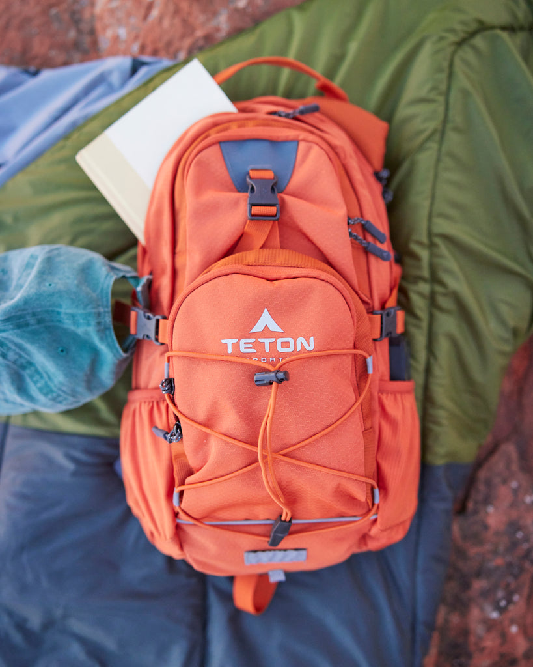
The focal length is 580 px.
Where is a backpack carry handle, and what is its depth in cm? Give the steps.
Pixel: (290, 64)
Edges: (216, 74), (345, 92)
Apparent size = sqrt((345 - 216)^2 + (92 - 74)^2) = 130 px
Physical size ≈ 14.2 cm
Distance from the camera = focal length * physical size / apparent size = 580 * 14.2 / 130 = 63.4 cm
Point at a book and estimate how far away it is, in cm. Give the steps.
Pixel: (149, 140)
Edges: (104, 196), (205, 70)
Apparent size = sqrt((205 - 104)^2 + (196 - 70)^2) = 161 px
Physical size ≈ 17.5 cm
Distance from the camera = focal length * physical size / apparent size = 580 * 17.5 / 161 = 63.0 cm
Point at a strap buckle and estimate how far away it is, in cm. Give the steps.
Pixel: (262, 195)
Edges: (259, 169), (264, 219)
Apparent size = sqrt((264 - 259)^2 + (219 - 169)^2) = 50 px
Physical size ≈ 4.8 cm
Distance from the camera = focal length * physical size / apparent size = 580 * 4.8 / 50 = 55.7 cm
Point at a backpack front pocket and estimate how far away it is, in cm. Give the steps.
Pixel: (265, 406)
Edges: (263, 250), (291, 532)
Apparent size = sqrt((291 - 263)^2 + (532 - 250)^2) = 283 px
Physical size ≈ 25.8 cm
Distance from the camera = focal length * physical size / apparent size = 580 * 25.8 / 283 = 52.9 cm
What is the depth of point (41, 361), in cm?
57.6
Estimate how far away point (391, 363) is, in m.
0.616
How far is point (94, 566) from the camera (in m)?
0.634
